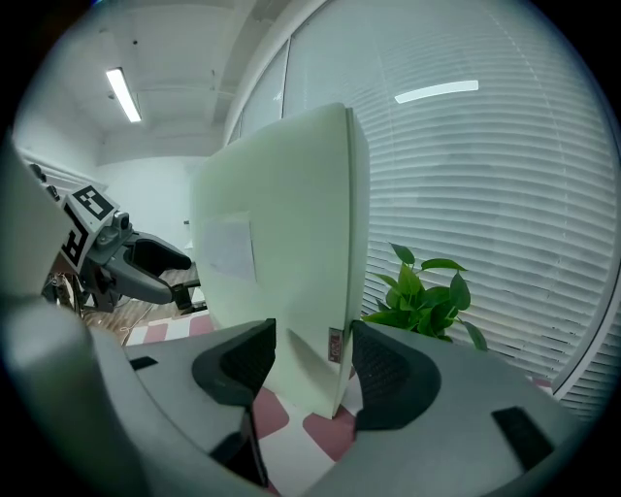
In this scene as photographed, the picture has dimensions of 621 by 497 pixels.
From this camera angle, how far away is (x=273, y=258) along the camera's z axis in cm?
10.6

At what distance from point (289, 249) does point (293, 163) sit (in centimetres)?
5.8

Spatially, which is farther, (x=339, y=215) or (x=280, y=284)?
(x=280, y=284)

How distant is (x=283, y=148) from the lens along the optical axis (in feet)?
0.287

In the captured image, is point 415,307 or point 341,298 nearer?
point 341,298

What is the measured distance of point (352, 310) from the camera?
97 millimetres

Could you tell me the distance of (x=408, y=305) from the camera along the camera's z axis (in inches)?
7.69

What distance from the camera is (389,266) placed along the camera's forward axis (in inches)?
13.79

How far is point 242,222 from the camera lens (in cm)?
11.3

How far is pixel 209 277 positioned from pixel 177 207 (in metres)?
3.755

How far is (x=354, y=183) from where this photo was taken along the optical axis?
0.078m

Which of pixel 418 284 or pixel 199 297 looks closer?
pixel 418 284

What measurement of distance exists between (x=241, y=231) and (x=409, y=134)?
0.405 m

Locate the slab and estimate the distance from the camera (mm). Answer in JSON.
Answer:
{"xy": [282, 244], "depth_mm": 101}

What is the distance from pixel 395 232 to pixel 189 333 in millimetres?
567

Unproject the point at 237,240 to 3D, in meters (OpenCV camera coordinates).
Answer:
(-0.064, -0.007, 0.118)

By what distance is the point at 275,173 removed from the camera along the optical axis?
0.094m

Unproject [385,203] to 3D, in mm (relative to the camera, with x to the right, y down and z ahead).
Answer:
(185, -113, 338)
